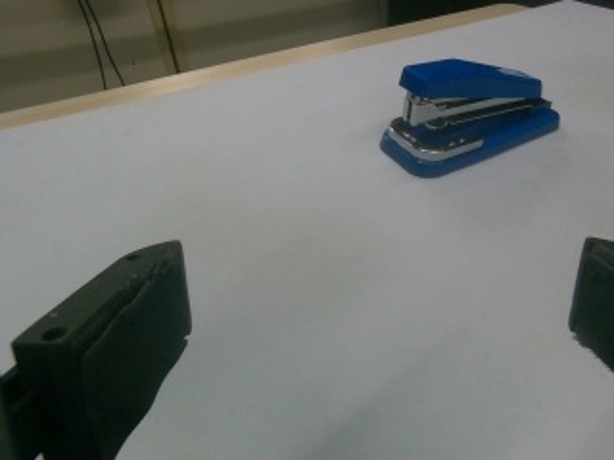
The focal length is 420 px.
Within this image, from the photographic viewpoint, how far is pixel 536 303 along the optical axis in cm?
18.5

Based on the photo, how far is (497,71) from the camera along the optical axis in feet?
0.88

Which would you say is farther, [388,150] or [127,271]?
[388,150]

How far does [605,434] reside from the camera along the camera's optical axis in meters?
0.14

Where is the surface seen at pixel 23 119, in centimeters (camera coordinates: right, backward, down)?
(-25.9, -40.0, -10.1)

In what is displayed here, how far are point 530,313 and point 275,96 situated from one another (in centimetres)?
27.0

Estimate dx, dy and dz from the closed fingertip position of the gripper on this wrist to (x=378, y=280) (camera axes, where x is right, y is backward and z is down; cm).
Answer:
(1.7, -9.0, 1.7)

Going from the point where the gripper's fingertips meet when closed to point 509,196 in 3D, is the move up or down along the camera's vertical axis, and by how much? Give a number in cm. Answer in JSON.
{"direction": "up", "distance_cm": 2.8}

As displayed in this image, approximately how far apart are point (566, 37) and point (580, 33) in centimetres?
2.5

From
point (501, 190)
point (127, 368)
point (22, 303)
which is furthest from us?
point (501, 190)

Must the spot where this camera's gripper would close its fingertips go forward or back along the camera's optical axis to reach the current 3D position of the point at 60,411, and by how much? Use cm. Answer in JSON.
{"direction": "back", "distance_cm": 5.1}

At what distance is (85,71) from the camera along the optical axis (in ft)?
4.13

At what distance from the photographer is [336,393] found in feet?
0.53

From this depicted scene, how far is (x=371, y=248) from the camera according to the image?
21.9cm

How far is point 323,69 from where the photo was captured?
0.40 meters

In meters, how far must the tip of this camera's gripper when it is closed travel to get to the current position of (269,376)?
0.08

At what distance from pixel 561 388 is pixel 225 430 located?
0.427ft

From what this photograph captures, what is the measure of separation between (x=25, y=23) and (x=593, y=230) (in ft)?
4.55

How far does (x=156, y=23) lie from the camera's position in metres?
1.32

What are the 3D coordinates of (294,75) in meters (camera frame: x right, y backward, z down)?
(-0.011, -0.396, -0.146)

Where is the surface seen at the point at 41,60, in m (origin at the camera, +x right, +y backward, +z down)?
(-0.725, -1.191, -0.466)

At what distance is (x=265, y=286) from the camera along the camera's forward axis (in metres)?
0.20

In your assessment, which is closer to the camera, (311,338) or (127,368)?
(127,368)

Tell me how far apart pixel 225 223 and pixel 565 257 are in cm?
18.4

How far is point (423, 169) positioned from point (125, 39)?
1.33 metres

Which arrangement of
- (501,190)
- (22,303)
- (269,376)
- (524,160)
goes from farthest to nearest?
1. (524,160)
2. (501,190)
3. (22,303)
4. (269,376)

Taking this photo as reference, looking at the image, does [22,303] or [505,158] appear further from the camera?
[505,158]
